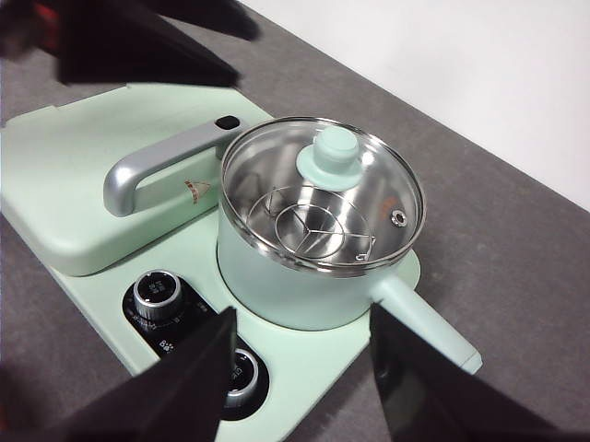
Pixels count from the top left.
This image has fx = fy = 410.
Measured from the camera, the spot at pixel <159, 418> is 7 cm away.
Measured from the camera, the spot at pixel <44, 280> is 38 cm away.
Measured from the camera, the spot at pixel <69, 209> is 32 cm away.
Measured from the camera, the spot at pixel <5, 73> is 55 cm away.
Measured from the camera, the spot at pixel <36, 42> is 18 cm away.
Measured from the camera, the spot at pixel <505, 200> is 57 cm away.
